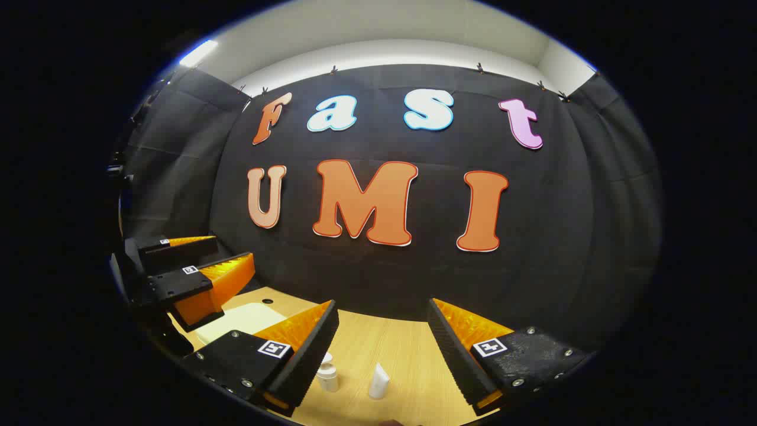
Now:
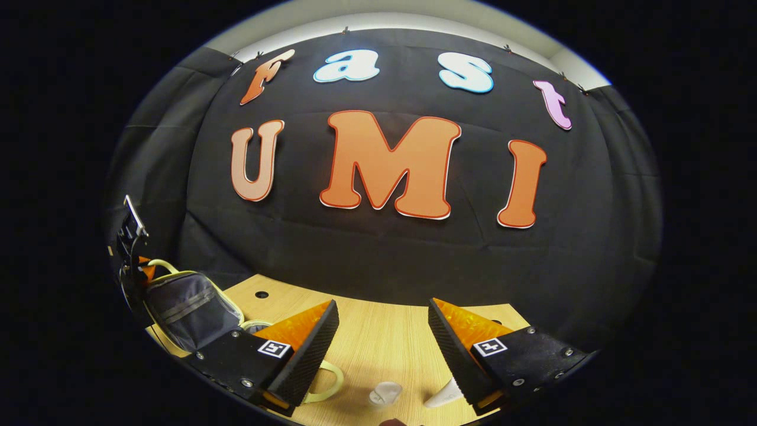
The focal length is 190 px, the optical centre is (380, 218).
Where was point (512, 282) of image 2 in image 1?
[481, 300]
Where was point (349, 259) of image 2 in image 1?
[336, 276]
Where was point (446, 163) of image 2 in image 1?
[405, 200]
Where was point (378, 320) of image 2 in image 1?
[357, 327]
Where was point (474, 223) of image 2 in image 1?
[436, 249]
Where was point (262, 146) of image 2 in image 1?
[271, 185]
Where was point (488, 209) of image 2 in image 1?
[448, 236]
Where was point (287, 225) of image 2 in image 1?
[290, 248]
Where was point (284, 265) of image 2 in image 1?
[287, 279]
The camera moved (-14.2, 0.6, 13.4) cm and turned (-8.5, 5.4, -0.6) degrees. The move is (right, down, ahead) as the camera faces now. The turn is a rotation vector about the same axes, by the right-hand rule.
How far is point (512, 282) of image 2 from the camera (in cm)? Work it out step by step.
In image 1: (481, 300)
Lens distortion: too large to triangulate
Estimated depth ≈ 51.8 cm
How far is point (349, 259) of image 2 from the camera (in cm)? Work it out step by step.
In image 1: (336, 276)
Lens distortion: too large to triangulate
Estimated depth ≈ 56.0 cm
